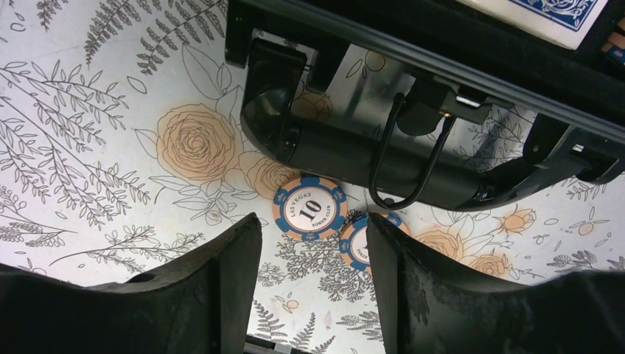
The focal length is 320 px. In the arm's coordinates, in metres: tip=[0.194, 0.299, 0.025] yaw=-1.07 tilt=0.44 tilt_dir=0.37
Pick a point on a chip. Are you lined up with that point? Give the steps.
Chip: pixel (309, 199)
Going straight down, the gripper lands at: (311, 200)
Offset right in the image ≈ -0.002 m
Offset up in the image ≈ 0.001 m
Image right, in the arm's axes = (cos(yaw), sin(yaw)) = (cos(-1.07), sin(-1.07)) = (0.480, -0.877)
Image up, in the arm's axes = (-sin(yaw), cos(yaw)) = (0.877, 0.480)
Move = offset right · image right + offset up · image up = -0.002 · (0.480, -0.877) + 0.001 · (0.877, 0.480) = (0.000, 0.002) m
New position = tip + move = (0.194, 0.299) + (0.000, 0.002) = (0.194, 0.301) m
Distance to move = √(0.000² + 0.002²) = 0.002 m
Lined up (within 0.02 m)? 0.002 < 0.02, so yes
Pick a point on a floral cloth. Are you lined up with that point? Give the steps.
Floral cloth: pixel (135, 171)
Going straight down, the gripper lands at: (311, 200)
Offset right in the image ≈ -0.087 m
Offset up in the image ≈ 0.019 m
Image right, in the arm's axes = (cos(yaw), sin(yaw)) = (cos(-1.07), sin(-1.07)) = (0.480, -0.877)
Image up, in the arm's axes = (-sin(yaw), cos(yaw)) = (0.877, 0.480)
Move = offset right · image right + offset up · image up = -0.087 · (0.480, -0.877) + 0.019 · (0.877, 0.480) = (-0.025, 0.085) m
New position = tip + move = (0.194, 0.299) + (-0.025, 0.085) = (0.169, 0.384) m
Distance to move = √((-0.025)² + 0.085²) = 0.089 m
Lined up (within 0.02 m)? 0.089 ≥ 0.02, so no
